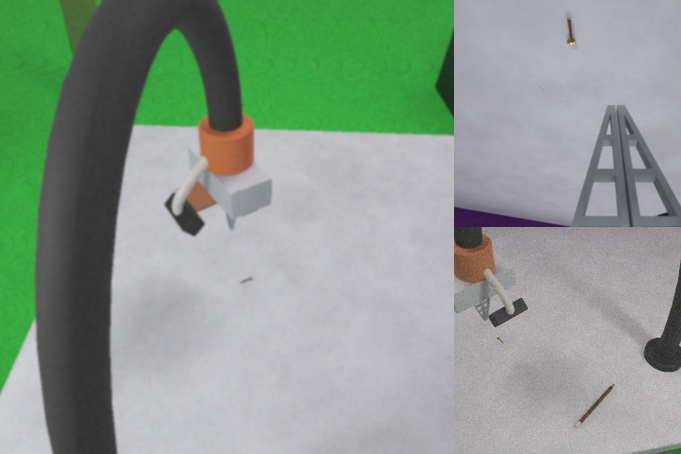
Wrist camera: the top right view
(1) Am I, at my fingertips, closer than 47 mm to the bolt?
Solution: No
